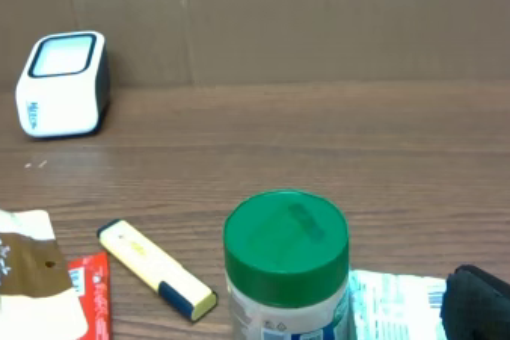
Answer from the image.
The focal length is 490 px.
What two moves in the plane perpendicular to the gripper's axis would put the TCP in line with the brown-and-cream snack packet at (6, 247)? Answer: 149 millimetres left and 165 millimetres down
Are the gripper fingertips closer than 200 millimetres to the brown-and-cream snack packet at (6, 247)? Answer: No
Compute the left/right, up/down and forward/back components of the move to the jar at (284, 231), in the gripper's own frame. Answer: 37 millimetres right, 91 millimetres down and 131 millimetres forward
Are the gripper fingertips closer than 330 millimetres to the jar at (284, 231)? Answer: Yes
